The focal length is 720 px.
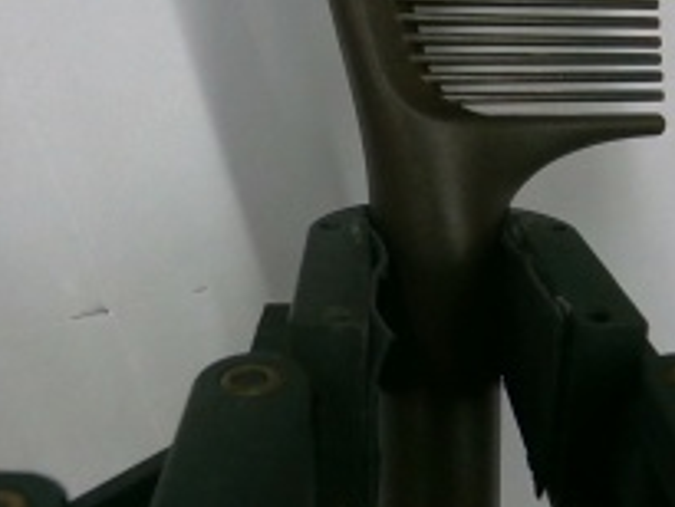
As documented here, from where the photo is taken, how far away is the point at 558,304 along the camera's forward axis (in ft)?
0.247

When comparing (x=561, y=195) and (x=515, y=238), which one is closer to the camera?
(x=515, y=238)

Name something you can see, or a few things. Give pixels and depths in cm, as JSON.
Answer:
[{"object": "handle", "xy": [442, 278], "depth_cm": 9.1}]

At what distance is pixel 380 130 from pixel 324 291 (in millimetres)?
23

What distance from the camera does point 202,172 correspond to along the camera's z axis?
0.430 ft

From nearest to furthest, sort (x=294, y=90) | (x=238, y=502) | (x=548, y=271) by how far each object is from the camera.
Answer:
(x=238, y=502), (x=548, y=271), (x=294, y=90)

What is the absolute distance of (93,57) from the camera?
126mm

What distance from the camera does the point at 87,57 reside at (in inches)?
4.97

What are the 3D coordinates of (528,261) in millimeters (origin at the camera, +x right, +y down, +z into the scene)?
(23, 1, 85)

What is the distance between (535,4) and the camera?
0.298 feet

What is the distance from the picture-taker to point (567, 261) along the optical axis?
0.084 metres

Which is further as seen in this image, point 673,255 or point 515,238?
point 673,255

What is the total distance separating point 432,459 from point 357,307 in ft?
0.095

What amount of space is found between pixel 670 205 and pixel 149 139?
0.105m

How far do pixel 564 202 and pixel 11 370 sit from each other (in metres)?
0.108

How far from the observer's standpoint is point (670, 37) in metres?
0.143

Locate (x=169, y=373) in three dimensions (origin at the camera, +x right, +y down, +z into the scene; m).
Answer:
(-0.030, 0.022, 0.133)

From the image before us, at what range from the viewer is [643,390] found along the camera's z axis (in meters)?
0.068
